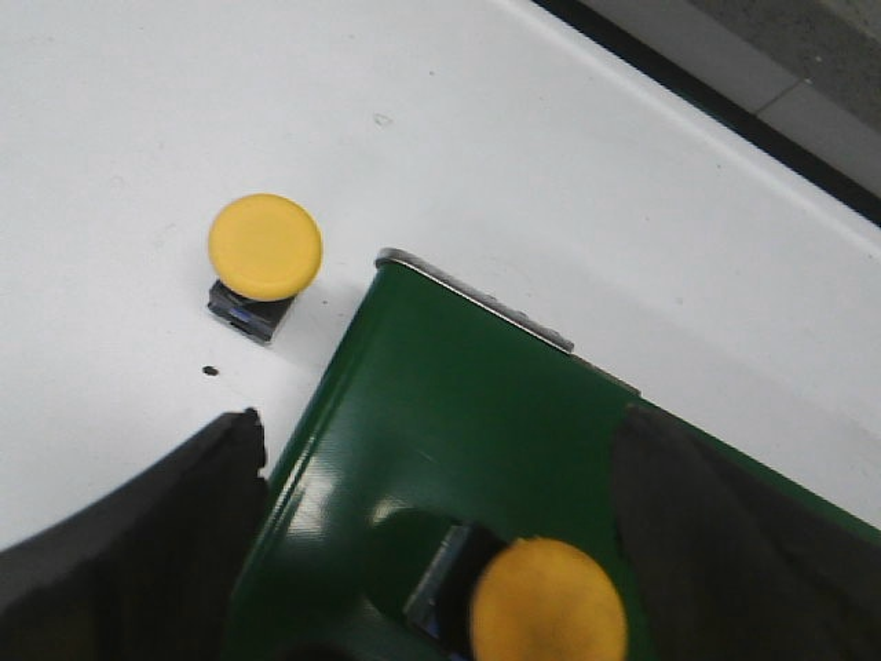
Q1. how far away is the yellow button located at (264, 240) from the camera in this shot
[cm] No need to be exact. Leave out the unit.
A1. 23

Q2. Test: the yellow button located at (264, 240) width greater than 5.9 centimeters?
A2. No

